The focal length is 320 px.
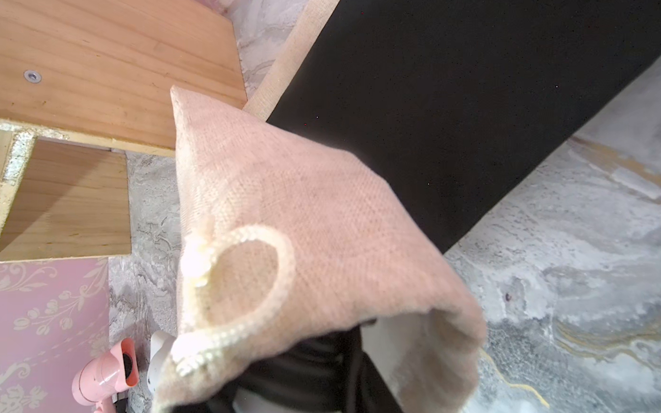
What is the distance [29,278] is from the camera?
0.568 meters

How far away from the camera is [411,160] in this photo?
22.9cm

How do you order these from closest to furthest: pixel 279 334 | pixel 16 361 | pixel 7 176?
1. pixel 279 334
2. pixel 7 176
3. pixel 16 361

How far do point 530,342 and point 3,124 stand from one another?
353 millimetres

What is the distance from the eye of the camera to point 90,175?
21.30 inches

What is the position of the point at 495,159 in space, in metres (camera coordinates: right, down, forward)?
(0.091, -0.026, 0.196)

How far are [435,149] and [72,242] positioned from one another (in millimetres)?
587

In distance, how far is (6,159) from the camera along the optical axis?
0.695 feet

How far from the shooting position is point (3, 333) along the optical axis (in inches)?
20.47

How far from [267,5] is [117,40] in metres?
0.177

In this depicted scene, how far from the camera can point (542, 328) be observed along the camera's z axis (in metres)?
0.206

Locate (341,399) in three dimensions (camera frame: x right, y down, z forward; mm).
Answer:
(2, 41, 77)

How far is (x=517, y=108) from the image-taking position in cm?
19.2

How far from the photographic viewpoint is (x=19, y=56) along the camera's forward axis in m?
0.190

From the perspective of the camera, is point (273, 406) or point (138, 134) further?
point (138, 134)

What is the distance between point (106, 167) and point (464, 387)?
68.3 centimetres

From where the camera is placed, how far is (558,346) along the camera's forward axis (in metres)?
0.202

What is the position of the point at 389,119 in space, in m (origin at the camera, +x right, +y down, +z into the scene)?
(0.042, -0.061, 0.242)

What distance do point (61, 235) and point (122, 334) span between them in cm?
21.3

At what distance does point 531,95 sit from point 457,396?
15.4 cm

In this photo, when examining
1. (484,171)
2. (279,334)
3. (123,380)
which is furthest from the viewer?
(123,380)

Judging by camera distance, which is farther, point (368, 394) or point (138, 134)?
point (138, 134)
